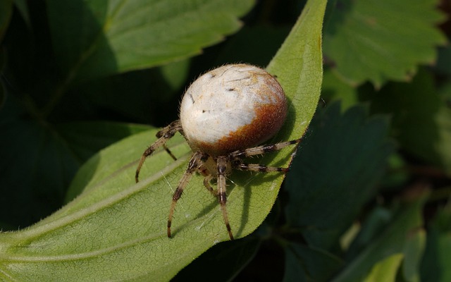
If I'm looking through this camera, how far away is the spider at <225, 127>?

Roughly 9.1cm.

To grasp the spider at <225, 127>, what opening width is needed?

1.5cm or so.

